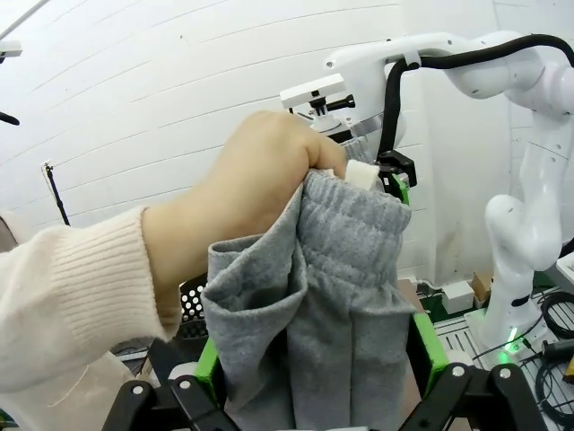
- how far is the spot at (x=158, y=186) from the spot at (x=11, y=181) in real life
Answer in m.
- Roughly 1.36 metres.
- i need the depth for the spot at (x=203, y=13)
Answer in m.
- Roughly 1.49 metres.
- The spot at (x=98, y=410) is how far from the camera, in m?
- Roughly 0.46 metres.
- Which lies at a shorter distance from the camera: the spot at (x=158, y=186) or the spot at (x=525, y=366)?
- The spot at (x=525, y=366).
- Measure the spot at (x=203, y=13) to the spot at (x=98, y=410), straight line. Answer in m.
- Roughly 1.81 metres.
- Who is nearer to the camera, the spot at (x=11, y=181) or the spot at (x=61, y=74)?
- The spot at (x=61, y=74).
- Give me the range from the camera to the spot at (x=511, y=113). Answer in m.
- Roughly 1.51 metres.
